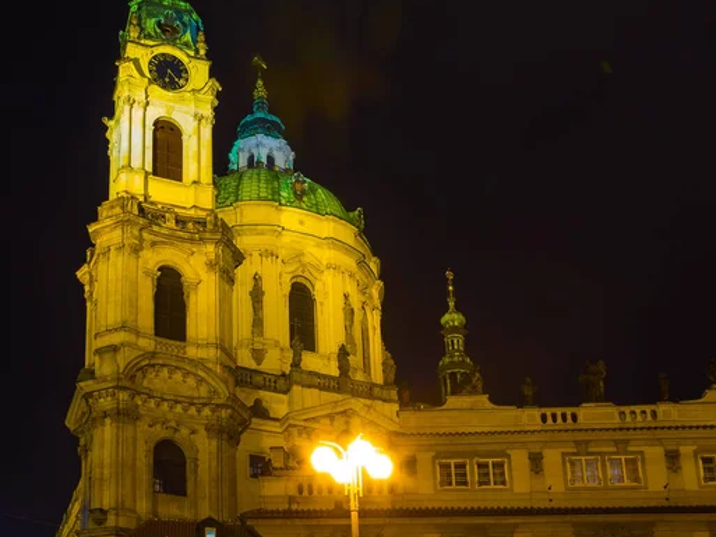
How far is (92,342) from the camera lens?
2386 inches

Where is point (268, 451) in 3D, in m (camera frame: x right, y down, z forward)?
(-4.45, 9.11, 60.94)

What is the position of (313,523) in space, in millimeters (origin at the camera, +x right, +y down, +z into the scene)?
(-1615, 9230, 44200)

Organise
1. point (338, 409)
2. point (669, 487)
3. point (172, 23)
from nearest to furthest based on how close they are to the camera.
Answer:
point (669, 487)
point (338, 409)
point (172, 23)

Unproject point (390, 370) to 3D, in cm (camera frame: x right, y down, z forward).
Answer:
(192, 610, 7335)

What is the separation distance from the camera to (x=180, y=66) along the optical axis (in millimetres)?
67180

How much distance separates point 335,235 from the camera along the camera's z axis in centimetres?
7593

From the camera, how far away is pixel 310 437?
56756 millimetres

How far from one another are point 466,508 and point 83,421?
2100cm

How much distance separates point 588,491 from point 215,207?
29.5 meters

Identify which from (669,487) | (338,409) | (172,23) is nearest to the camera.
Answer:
(669,487)

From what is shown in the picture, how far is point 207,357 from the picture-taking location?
59526 millimetres

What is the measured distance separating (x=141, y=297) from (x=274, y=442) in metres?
9.96

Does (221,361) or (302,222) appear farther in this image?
(302,222)

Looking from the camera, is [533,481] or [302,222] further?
[302,222]

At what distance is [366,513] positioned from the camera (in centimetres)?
4454

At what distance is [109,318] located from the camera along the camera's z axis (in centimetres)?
5809

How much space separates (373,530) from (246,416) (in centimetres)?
1616

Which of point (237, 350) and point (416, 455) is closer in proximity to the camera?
point (416, 455)

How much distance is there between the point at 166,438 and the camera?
5647cm

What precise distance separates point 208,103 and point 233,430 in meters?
18.8

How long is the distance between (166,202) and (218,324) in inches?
292

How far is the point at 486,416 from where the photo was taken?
165 feet
